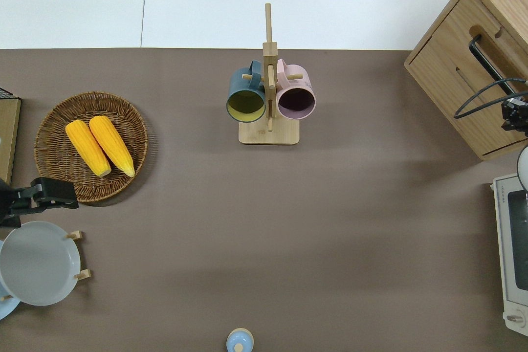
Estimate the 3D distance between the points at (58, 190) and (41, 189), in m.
0.024
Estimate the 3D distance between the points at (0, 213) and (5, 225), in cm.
12.3
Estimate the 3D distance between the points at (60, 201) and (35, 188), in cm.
5.3
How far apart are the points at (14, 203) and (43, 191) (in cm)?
3.4
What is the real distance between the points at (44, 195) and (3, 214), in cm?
4.5
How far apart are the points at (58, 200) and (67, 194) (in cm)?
1.8
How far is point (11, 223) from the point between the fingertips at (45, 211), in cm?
4.5
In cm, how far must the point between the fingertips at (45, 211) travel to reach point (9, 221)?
4.6
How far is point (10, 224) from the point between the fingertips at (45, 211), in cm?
4.7
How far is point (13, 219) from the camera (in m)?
0.510
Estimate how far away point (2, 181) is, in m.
0.407
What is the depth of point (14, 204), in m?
0.419
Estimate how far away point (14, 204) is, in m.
0.419
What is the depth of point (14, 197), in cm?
41.3
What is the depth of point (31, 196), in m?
0.430
